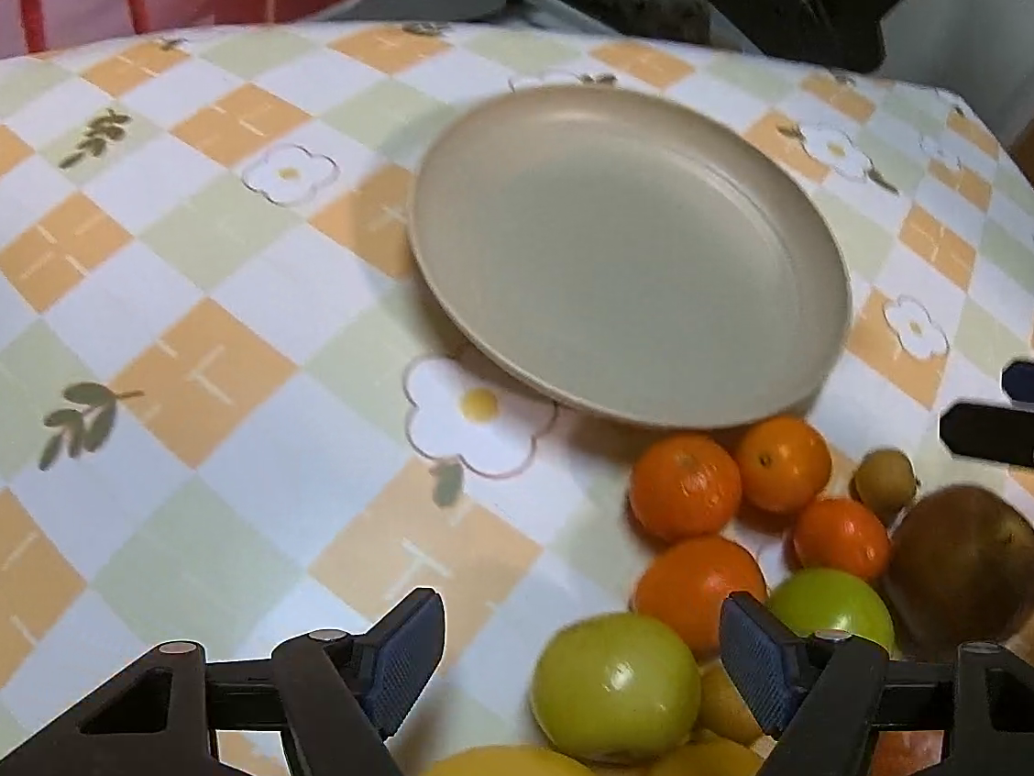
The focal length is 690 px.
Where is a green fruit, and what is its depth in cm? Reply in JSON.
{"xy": [617, 685], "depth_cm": 17.7}
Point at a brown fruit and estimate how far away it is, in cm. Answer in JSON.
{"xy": [968, 565], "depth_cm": 21.1}
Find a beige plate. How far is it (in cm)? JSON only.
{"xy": [606, 238], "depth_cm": 29.5}
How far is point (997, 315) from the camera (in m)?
0.363
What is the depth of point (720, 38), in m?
1.260
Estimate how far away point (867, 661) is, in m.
0.090
